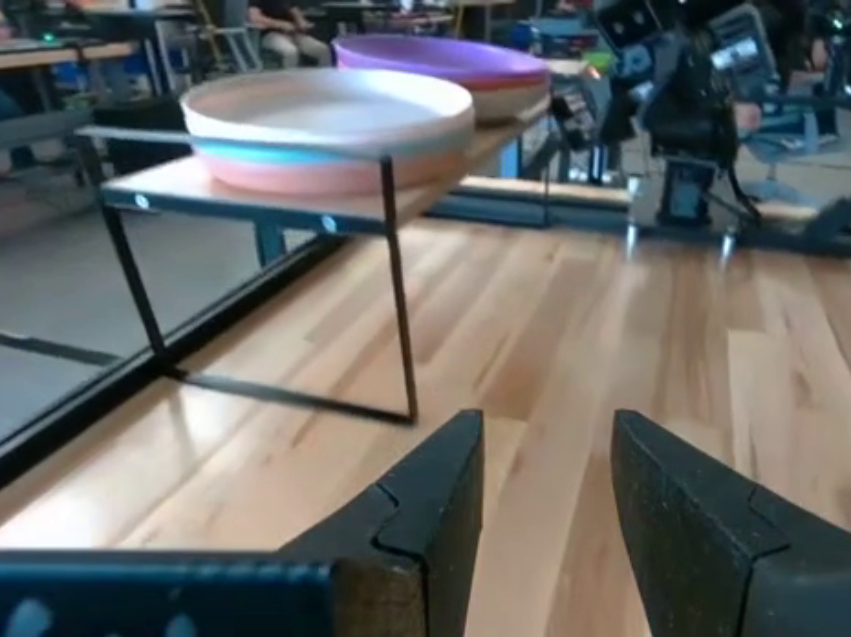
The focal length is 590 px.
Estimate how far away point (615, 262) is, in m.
0.643
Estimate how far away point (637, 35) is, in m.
0.487
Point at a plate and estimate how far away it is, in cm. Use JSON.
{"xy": [377, 112], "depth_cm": 45.4}
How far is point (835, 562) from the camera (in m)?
0.057
